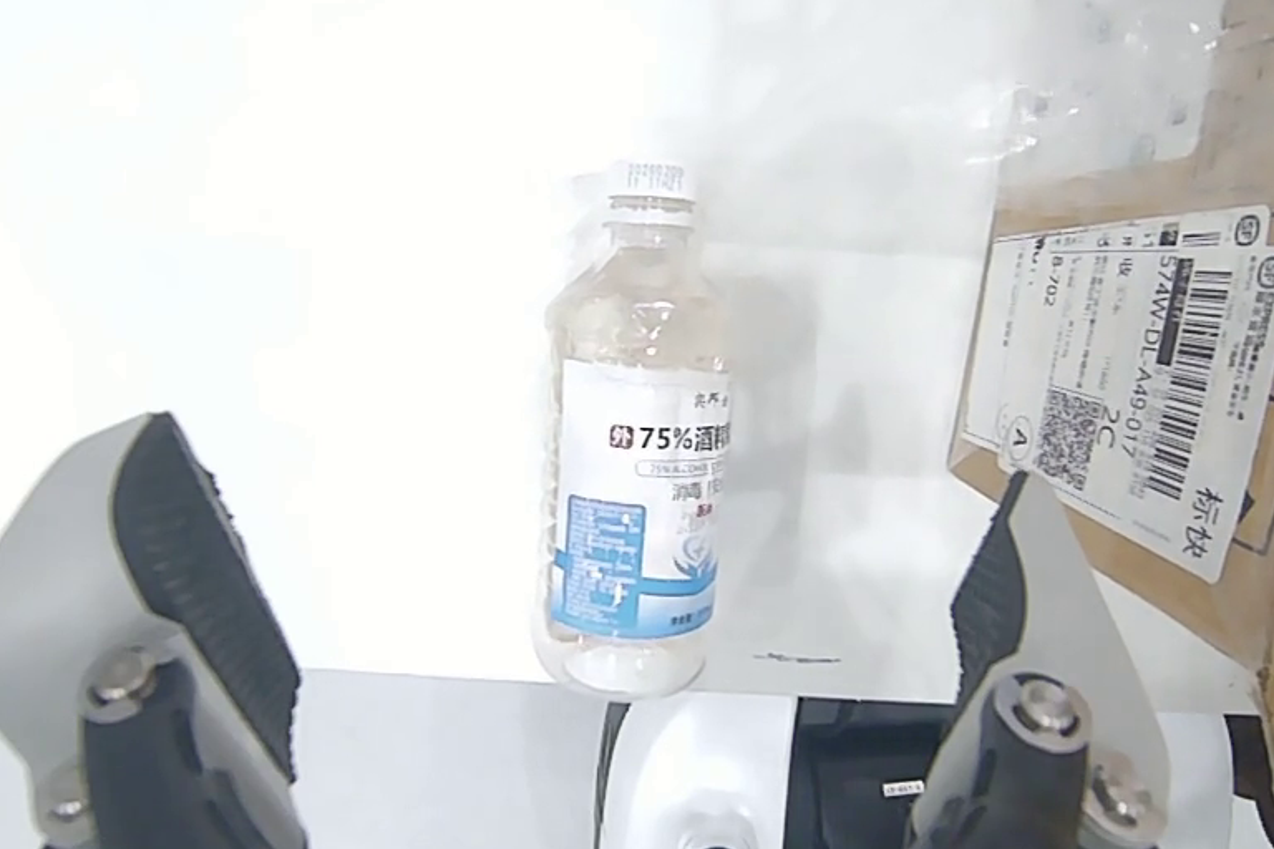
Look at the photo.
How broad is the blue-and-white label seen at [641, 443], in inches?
2.0in
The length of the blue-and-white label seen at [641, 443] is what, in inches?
3.5in
